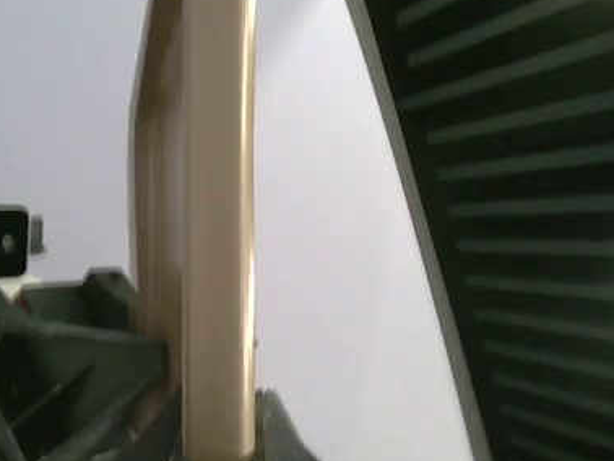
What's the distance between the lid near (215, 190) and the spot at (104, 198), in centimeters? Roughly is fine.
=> It comes to 69 cm.
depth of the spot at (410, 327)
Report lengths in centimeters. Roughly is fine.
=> 95 cm.
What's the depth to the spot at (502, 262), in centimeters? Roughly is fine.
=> It's roughly 290 cm from the lens.
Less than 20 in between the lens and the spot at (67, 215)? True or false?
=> False
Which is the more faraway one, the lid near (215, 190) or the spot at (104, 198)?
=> Farther: the spot at (104, 198)
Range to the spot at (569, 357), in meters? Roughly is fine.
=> I'd say 2.76 m.
